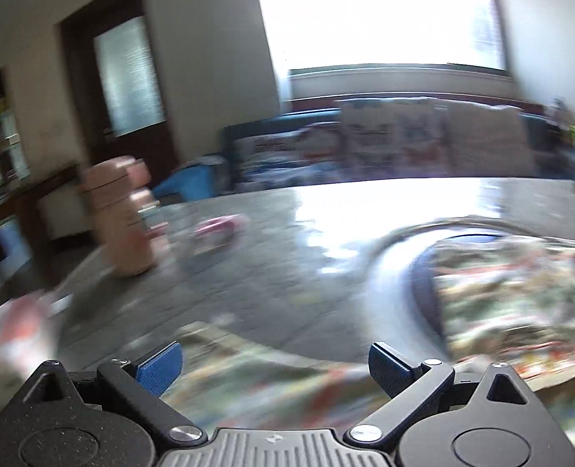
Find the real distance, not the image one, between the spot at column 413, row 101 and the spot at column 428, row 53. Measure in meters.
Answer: roughly 1.2 metres
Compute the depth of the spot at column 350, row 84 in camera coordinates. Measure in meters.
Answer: roughly 2.3 metres
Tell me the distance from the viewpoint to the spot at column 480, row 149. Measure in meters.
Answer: roughly 1.6 metres
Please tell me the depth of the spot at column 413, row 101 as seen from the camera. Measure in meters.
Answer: roughly 1.6 metres
